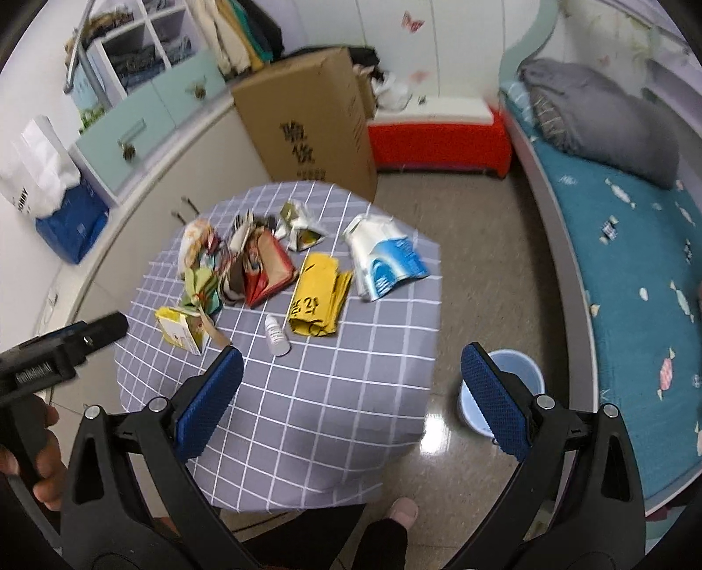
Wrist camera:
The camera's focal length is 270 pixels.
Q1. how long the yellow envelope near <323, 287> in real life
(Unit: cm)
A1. Somewhere around 9.9 cm.

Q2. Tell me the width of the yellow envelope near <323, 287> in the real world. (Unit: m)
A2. About 0.057 m across.

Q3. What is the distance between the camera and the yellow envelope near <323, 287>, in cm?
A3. Around 30.4 cm.

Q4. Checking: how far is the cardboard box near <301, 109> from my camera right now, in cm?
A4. 90.7 cm or so.

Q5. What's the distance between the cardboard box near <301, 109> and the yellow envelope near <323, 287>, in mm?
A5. Estimated: 898 mm.

